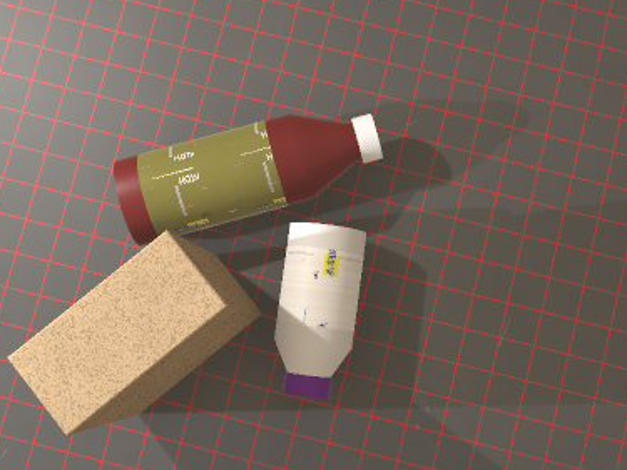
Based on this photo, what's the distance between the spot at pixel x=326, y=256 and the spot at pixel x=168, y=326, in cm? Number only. 14.2
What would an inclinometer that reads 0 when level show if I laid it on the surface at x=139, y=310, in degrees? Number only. 0
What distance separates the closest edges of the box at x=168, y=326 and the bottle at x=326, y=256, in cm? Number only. 1.3
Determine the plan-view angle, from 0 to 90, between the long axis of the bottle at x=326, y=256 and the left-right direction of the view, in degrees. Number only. 82
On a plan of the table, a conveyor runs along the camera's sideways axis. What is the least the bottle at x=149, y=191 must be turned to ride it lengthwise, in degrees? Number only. 15
